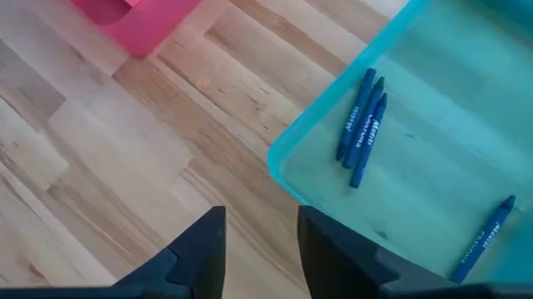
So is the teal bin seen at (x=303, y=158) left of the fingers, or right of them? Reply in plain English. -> In this image, the teal bin seen at (x=303, y=158) sits on the gripper's right.
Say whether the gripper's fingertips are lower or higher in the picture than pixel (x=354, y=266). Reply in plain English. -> In the picture, the gripper's fingertips appear higher than pixel (x=354, y=266).
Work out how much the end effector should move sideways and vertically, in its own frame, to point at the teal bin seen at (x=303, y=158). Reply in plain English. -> The alignment correction needed for the teal bin seen at (x=303, y=158) in the end effector's frame is 5.0 centimetres to the right and 4.2 centimetres down.
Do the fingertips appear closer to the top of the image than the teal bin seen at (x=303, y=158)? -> No.
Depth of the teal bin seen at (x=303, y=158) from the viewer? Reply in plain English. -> Looking through the camera, the teal bin seen at (x=303, y=158) is about 29.0 centimetres away.
